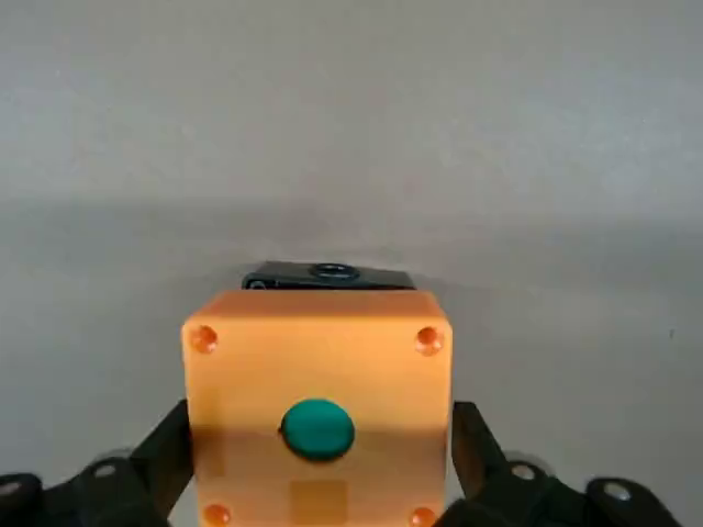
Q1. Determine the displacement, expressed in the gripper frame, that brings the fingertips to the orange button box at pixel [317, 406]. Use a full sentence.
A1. To touch the orange button box at pixel [317, 406], the robot must shift its gripper 0.1cm to the left, 1.5cm up and 3.2cm back.

